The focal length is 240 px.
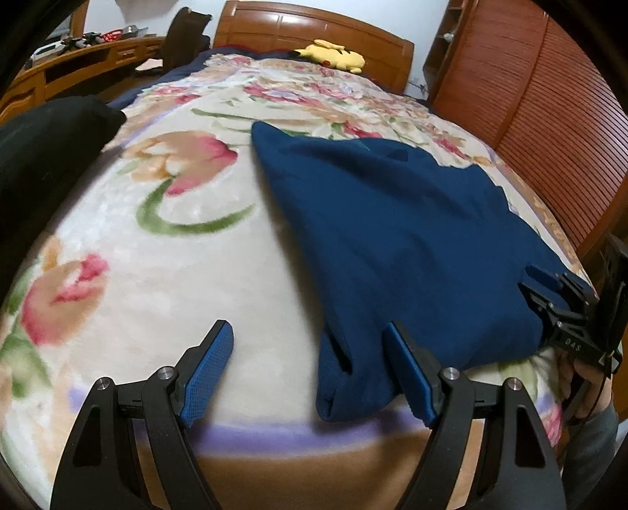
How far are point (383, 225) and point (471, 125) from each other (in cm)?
139.3

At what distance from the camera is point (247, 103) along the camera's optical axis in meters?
0.378

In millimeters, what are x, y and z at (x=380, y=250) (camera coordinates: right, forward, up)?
(46, 149, 8)

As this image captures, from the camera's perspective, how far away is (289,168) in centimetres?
19.4

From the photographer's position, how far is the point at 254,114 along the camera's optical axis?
0.341m

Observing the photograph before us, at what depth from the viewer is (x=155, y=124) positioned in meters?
0.261

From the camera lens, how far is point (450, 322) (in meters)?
0.126

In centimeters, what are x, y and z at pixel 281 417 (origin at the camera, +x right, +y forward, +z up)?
(-1.2, 9.1, -6.9)

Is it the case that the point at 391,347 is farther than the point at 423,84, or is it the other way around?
the point at 423,84

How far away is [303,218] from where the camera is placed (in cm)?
15.0

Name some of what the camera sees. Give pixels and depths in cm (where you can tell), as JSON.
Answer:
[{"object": "black garment", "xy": [43, 157]}, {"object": "louvred wardrobe", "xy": [557, 117]}, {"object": "large dark blue garment", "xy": [400, 243], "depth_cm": 15.9}, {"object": "floral bedspread", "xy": [165, 250], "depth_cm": 13.8}]

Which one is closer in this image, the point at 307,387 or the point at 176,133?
the point at 307,387

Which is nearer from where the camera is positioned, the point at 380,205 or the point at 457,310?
the point at 457,310

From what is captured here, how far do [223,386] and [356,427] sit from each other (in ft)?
0.214

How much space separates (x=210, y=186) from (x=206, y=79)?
2.198 ft

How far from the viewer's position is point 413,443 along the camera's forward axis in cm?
9.0

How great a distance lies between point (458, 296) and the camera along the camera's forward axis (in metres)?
0.141

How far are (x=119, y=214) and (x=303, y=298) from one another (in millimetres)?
159
